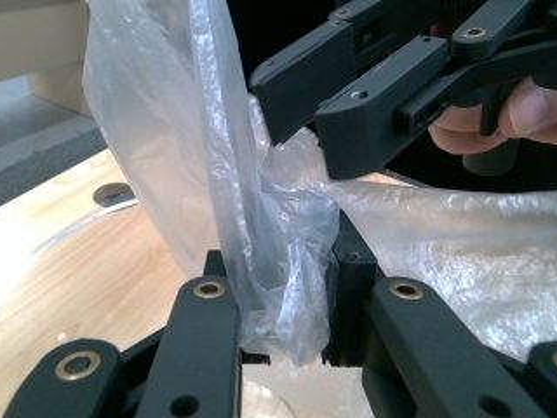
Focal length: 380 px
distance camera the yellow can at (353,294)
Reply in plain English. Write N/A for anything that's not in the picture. N/A
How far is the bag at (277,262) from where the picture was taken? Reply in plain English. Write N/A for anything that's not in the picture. 92 millimetres.
